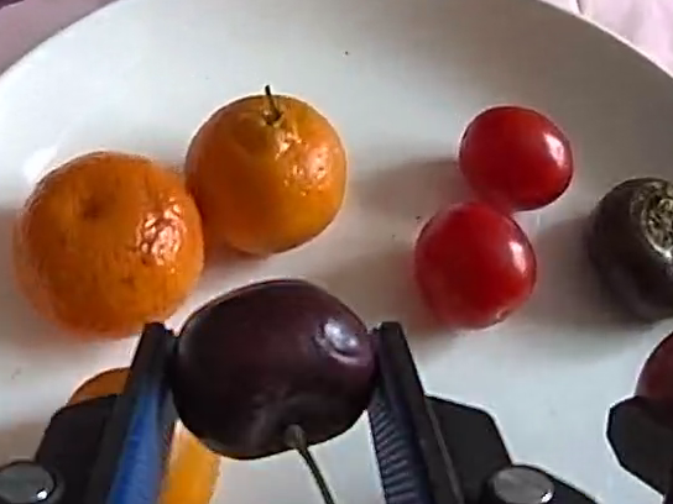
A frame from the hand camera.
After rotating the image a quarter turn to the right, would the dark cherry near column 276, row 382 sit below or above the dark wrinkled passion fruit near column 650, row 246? above
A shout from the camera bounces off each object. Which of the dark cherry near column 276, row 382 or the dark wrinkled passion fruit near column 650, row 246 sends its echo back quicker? the dark cherry
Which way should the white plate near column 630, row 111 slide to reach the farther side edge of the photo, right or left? left
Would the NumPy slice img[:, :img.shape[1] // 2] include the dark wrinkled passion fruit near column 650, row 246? no
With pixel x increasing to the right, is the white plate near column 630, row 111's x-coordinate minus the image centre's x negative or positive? positive
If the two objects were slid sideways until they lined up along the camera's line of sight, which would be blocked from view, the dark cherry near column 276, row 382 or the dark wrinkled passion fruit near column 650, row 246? the dark wrinkled passion fruit
